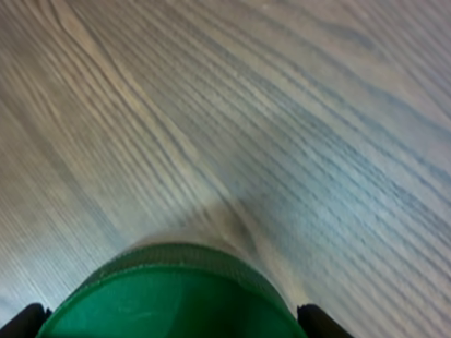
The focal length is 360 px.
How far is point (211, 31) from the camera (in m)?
0.220
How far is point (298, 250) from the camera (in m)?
0.213
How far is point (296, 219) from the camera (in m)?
0.213
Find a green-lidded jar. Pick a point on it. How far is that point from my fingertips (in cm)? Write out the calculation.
Where the fingertips would meet: pixel (181, 324), depth ~ 9.5 cm
Green-lidded jar: pixel (175, 323), depth ~ 7.2 cm
Ahead = object depth - fingertip depth = 7.2 - 9.5 = -2.3 cm
Right of the fingertips ~ -0.1 cm
Down from the fingertips ~ -0.9 cm
Distance = sqrt(ahead**2 + right**2 + down**2) = sqrt((-2.3)**2 + (-0.1)**2 + (-0.9)**2) = 2.5 cm
